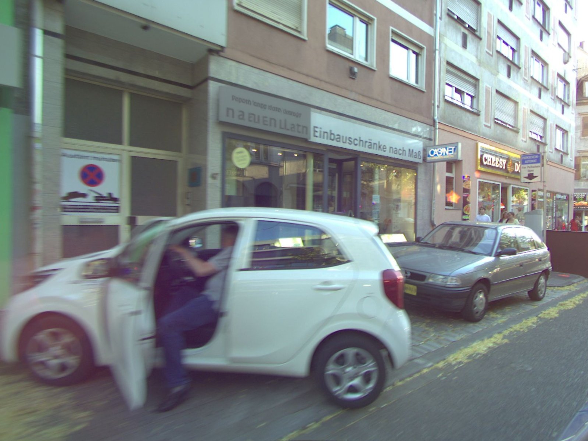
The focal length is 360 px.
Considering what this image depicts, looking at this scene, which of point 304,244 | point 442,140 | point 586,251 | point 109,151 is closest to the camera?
point 304,244

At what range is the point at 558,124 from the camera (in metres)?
19.8

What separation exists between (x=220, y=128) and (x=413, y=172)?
677 cm

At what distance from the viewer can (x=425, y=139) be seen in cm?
1137

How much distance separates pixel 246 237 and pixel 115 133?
186 inches

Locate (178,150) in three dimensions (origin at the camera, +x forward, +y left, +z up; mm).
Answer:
(7617, 2384, 1402)

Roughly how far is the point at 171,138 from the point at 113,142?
3.75ft

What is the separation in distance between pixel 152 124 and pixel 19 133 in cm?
242

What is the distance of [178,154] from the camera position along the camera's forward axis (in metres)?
7.59

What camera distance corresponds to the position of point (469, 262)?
17.0ft

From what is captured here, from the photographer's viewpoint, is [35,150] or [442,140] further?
[442,140]

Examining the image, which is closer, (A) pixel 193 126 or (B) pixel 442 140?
(A) pixel 193 126

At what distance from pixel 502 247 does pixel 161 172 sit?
22.0 ft

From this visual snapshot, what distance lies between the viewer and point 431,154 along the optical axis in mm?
11203

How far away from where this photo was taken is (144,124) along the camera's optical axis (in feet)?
23.5

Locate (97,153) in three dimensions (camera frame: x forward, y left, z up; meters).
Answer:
(6.72, 3.54, 1.17)

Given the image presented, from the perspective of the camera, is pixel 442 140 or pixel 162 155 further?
pixel 442 140

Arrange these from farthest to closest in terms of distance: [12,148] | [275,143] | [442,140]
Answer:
1. [442,140]
2. [275,143]
3. [12,148]

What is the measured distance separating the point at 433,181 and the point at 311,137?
17.8 feet

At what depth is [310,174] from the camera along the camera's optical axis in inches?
339

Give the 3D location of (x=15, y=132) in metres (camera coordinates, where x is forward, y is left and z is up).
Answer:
(5.09, 3.78, 1.15)

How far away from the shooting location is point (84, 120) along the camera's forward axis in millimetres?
6509

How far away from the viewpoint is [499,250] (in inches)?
260
